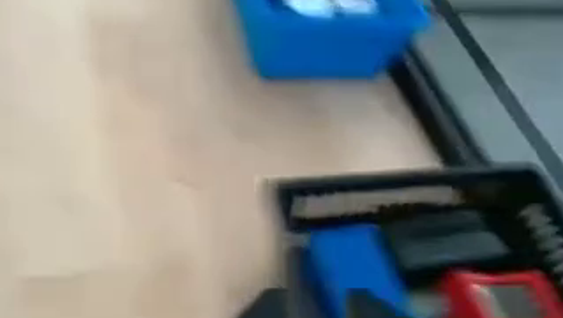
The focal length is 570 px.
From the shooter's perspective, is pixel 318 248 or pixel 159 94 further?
pixel 159 94

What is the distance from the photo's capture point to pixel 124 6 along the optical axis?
0.40m

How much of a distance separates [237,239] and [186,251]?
2.8 centimetres

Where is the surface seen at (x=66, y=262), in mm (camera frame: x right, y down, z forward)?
(-103, 49, 267)

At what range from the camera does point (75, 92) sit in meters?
0.34

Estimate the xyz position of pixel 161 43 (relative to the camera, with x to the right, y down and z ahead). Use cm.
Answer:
(-8.0, -7.6, 38.7)

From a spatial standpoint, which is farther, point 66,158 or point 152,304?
point 66,158

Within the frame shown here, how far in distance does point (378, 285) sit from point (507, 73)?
194.3cm

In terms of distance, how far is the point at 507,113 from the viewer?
188.2 cm

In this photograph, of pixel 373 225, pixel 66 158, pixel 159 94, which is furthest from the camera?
pixel 159 94

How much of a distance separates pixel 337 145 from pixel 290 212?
0.11m

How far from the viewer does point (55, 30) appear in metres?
0.37

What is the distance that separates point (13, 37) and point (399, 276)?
0.896 feet

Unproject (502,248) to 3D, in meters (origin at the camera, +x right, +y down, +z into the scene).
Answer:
(0.112, 0.046, 0.294)

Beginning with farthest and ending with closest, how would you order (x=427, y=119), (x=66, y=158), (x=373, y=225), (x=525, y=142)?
(x=525, y=142)
(x=427, y=119)
(x=66, y=158)
(x=373, y=225)

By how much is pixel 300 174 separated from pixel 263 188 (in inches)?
1.05

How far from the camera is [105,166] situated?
31.0 cm

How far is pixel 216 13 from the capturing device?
1.384 ft

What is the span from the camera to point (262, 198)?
320mm

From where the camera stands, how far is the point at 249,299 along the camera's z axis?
277 millimetres

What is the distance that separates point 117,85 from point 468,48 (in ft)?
6.27

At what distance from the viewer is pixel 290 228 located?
0.25m

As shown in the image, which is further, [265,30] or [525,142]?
[525,142]
